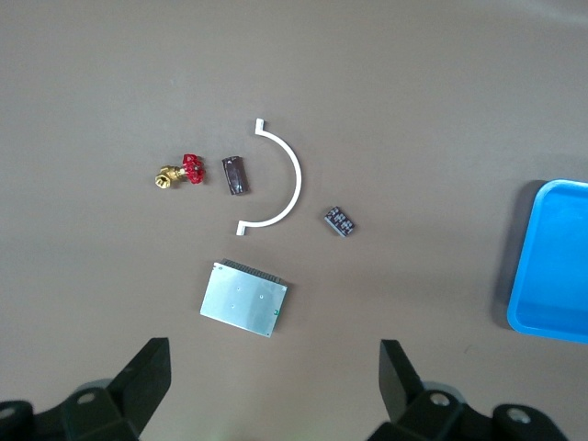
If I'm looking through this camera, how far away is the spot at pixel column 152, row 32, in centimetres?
59.4
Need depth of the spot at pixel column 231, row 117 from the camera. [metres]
0.607
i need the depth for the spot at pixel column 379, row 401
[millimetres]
666
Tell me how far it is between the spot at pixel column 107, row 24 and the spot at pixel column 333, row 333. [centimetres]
66.6
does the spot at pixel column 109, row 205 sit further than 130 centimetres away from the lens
no
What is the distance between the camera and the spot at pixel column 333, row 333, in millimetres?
652
